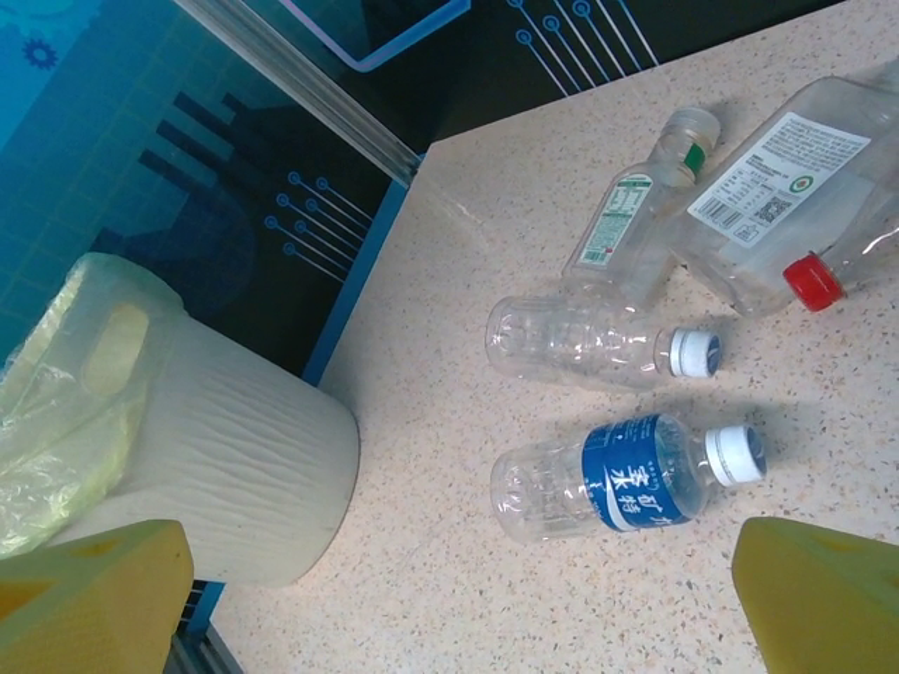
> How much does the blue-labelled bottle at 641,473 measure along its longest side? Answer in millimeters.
It's about 161 millimeters long.
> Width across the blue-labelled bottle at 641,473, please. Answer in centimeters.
Close to 5.9 centimeters.
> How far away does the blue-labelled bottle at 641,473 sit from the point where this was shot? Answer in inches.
That's 11.6 inches.
